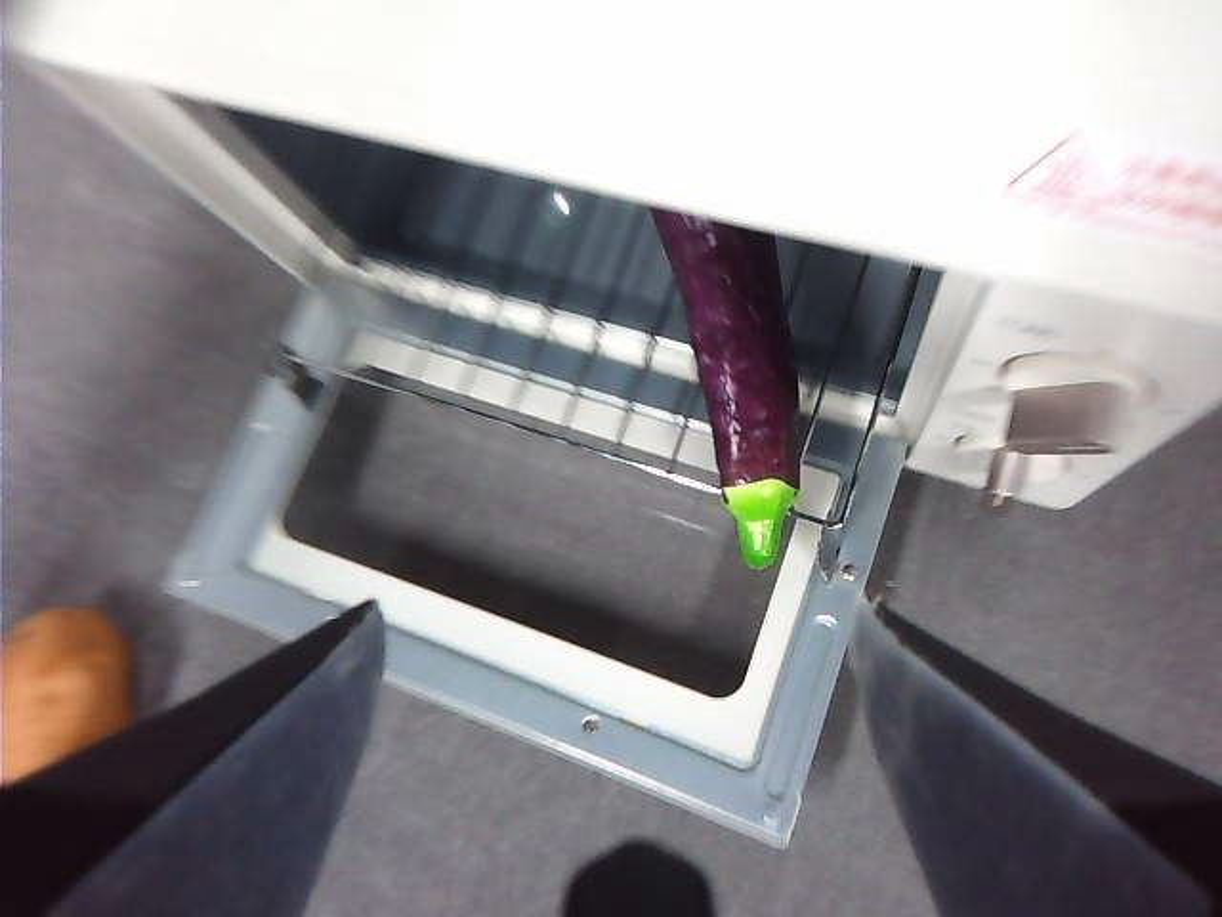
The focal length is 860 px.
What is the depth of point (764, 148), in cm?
21.2
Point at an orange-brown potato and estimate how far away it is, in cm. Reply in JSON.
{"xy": [58, 690], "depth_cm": 38.3}
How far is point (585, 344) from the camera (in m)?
0.39
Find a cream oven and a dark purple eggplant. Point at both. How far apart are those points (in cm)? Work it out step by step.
Cream oven: pixel (575, 79), depth ≈ 22.8 cm
Dark purple eggplant: pixel (736, 365), depth ≈ 29.3 cm
Difference in the image plane ≈ 8.5 cm
Depth difference = 29.3 - 22.8 = 6.5 cm
Total distance = sqrt(difference in the image plane^2 + depth difference^2) = sqrt(8.5^2 + 6.5^2) = 10.7 cm
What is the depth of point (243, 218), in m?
0.35
